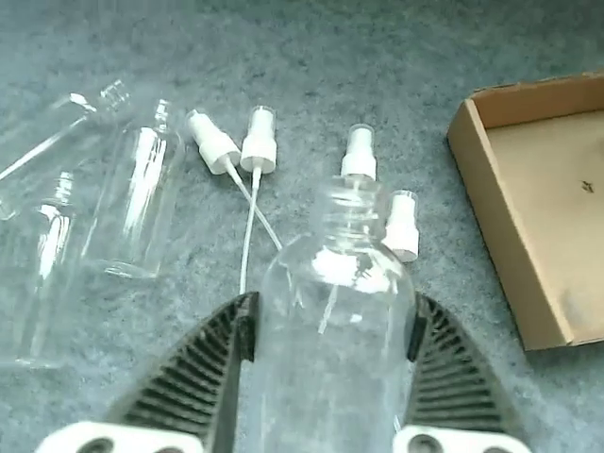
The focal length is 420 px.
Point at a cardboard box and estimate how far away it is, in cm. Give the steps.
Pixel: (486, 189)
Endpoints: (525, 83), (525, 350)
Size in the image = 350 − 83 = 267 px
Physical size ≈ 16.2 cm
Depth = focal length × physical size ÷ size in the image = 420 × 16.2 ÷ 267 = 25.5 cm
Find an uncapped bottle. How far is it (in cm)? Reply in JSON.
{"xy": [329, 265], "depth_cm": 10.7}
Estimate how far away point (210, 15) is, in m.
0.328
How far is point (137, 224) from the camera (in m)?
0.269
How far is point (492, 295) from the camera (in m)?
0.259
